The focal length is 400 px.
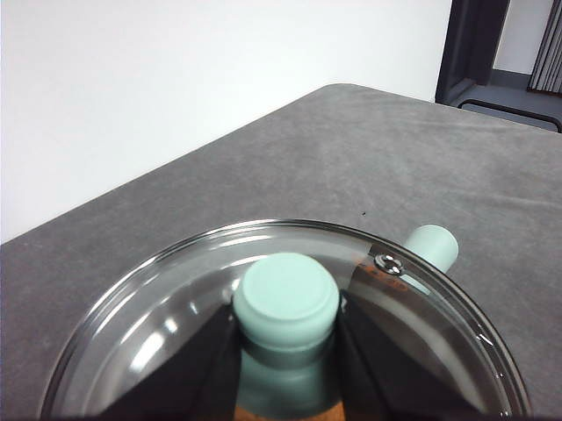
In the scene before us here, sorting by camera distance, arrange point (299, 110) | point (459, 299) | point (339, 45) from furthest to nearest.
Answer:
point (339, 45) → point (299, 110) → point (459, 299)

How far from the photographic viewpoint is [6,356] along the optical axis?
0.33 m

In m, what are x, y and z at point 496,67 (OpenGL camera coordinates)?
(1.543, 1.058, -2.961)

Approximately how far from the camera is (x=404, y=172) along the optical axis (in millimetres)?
552

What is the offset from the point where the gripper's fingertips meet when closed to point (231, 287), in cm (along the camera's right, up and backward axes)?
(-2.7, -0.6, -6.2)

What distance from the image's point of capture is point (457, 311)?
161mm

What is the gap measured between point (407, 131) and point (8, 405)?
0.61m

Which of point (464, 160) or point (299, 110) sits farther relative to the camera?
point (299, 110)

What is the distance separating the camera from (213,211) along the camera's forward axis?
1.602 ft

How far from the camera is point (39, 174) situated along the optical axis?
0.46 m

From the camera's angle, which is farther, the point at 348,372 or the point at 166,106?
the point at 166,106

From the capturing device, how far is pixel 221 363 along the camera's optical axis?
0.292 feet

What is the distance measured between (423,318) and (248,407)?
0.281ft

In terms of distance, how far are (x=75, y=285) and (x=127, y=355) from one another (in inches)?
10.98

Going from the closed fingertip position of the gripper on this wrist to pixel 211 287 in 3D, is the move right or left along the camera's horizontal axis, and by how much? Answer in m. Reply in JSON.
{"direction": "left", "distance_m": 0.036}

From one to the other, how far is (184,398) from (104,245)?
1.356 feet

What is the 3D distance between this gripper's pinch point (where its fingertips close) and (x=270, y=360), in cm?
1.9

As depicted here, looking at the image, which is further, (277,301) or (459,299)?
(459,299)

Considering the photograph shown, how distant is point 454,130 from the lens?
2.135ft

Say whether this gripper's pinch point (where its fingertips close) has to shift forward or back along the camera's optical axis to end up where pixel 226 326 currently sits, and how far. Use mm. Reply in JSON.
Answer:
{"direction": "back", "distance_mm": 25}

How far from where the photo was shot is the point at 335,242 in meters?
0.19

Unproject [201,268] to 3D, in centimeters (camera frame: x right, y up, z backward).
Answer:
(-4.0, -2.7, -18.4)

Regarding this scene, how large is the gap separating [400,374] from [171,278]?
12.5 cm

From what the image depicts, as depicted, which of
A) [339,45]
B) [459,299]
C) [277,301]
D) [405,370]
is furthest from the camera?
[339,45]

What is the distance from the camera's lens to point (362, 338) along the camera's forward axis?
0.09m

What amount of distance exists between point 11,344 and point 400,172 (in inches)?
18.74

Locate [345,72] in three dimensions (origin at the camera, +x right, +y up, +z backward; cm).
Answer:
(12.6, 30.1, -86.7)
